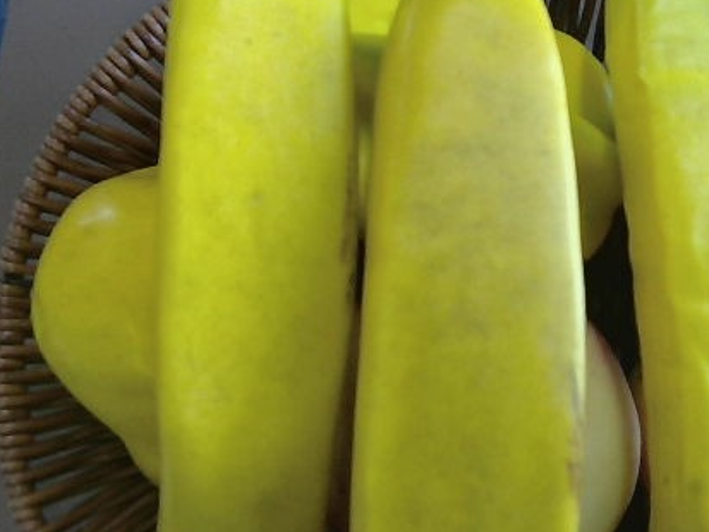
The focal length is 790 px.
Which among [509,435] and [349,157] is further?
[349,157]

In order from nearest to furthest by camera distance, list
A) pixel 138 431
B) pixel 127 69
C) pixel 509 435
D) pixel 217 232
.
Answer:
pixel 509 435
pixel 217 232
pixel 138 431
pixel 127 69

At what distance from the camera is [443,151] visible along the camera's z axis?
0.119 m

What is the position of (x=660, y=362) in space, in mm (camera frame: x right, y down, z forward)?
(58, 19, 152)

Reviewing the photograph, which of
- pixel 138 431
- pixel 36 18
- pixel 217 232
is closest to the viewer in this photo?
pixel 217 232

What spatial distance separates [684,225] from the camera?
149 mm

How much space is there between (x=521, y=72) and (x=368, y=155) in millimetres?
37

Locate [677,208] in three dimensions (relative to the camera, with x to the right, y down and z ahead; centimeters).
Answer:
(6.2, -1.1, 15.0)

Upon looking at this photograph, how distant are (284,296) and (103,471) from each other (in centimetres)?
11.9

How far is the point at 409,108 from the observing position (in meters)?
0.123

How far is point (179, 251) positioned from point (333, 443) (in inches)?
1.79

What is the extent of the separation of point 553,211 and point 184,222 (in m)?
0.065

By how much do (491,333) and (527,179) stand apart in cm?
2.4

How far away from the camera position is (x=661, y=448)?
151 millimetres

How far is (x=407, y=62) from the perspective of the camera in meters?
0.126

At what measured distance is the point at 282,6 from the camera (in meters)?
0.146

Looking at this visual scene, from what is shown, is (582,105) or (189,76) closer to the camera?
(189,76)

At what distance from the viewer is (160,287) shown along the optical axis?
145 mm

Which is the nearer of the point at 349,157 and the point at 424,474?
the point at 424,474

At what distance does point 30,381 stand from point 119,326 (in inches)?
2.66

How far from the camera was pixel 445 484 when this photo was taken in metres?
0.117

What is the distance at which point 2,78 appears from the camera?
10.46 inches

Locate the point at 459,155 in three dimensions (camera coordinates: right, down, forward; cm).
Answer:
(1.6, -1.7, 11.9)
